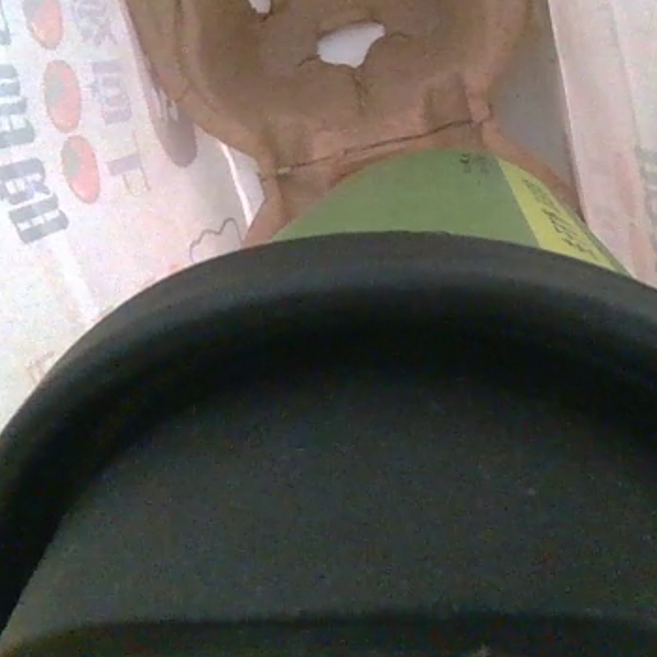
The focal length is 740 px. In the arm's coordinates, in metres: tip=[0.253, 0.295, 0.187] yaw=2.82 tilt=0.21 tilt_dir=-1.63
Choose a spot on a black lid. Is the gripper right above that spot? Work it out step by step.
Black lid: pixel (430, 470)
Going straight down, the gripper lands at: (408, 581)
Offset right in the image ~ 0.003 m
Offset up in the image ~ 0.035 m
Image right, in the arm's axes = (cos(yaw), sin(yaw)) = (cos(2.82), sin(2.82)) = (-0.949, 0.316)
Image up, in the arm's axes = (-sin(yaw), cos(yaw)) = (-0.316, -0.949)
Move = offset right * image right + offset up * image up = 0.003 * (-0.949, 0.316) + 0.035 * (-0.316, -0.949) = (-0.014, -0.032) m
Target = tip + move = (0.253, 0.295) + (-0.014, -0.032) = (0.239, 0.263) m
Length of the move = sqrt((-0.014)**2 + (-0.032)**2) = 0.035 m
Lined up (within 0.02 m)? 0.035 >= 0.02, so no
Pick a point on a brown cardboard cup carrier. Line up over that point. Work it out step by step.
Brown cardboard cup carrier: pixel (327, 0)
Going straight down, the gripper lands at: (408, 581)
Offset right in the image ~ -0.022 m
Offset up in the image ~ 0.083 m
Image right, in the arm's axes = (cos(yaw), sin(yaw)) = (cos(2.82), sin(2.82)) = (-0.949, 0.316)
Image up, in the arm's axes = (-sin(yaw), cos(yaw)) = (-0.316, -0.949)
Move = offset right * image right + offset up * image up = -0.022 * (-0.949, 0.316) + 0.083 * (-0.316, -0.949) = (-0.005, -0.086) m
Target = tip + move = (0.253, 0.295) + (-0.005, -0.086) = (0.248, 0.209) m
Length of the move = sqrt((-0.005)**2 + (-0.086)**2) = 0.086 m
Lined up before moving (within 0.02 m)? 0.086 >= 0.02, so no
